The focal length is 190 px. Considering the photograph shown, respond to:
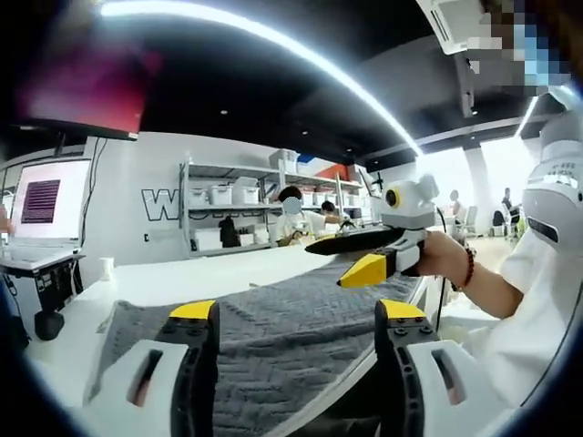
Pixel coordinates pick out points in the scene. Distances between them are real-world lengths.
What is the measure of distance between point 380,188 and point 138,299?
253.8cm

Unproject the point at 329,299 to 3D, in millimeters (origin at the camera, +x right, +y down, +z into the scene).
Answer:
(63, 148, 322)

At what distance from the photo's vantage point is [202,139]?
2.793 m

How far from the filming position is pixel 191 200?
2.211 meters

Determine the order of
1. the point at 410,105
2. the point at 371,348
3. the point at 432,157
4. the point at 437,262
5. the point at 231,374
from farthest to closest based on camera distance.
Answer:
the point at 432,157 → the point at 410,105 → the point at 437,262 → the point at 371,348 → the point at 231,374

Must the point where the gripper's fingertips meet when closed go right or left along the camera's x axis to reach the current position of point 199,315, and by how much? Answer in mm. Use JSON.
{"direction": "left", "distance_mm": 48}

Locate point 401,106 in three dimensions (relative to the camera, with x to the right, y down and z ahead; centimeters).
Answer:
(201.3, -210.9, 276.4)

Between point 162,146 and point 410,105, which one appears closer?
point 162,146

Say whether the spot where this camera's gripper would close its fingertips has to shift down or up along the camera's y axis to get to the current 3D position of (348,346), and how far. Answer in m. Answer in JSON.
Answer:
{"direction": "down", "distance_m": 0.091}

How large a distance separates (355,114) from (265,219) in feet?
8.631

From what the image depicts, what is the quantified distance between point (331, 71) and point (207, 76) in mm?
1555

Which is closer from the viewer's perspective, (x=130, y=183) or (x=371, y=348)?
(x=371, y=348)

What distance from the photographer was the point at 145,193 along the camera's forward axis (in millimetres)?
2119

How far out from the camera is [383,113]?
8.424ft

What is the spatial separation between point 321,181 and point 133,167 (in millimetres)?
3356

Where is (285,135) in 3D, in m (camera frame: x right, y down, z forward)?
(-0.175, -1.625, 3.538)

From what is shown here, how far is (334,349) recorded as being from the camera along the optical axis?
170 mm

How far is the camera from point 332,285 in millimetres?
395

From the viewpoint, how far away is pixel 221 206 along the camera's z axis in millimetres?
2330

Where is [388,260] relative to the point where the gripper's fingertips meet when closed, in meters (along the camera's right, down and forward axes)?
(0.095, -0.008, 0.046)

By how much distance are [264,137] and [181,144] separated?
1.567m

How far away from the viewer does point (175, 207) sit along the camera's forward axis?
2.443 meters

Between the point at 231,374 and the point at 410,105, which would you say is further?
the point at 410,105

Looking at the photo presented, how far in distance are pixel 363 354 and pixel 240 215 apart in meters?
3.198

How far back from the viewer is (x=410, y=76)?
1.975 metres

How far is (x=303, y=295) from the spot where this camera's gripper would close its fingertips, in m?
0.254

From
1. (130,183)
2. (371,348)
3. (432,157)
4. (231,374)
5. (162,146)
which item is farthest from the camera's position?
(432,157)
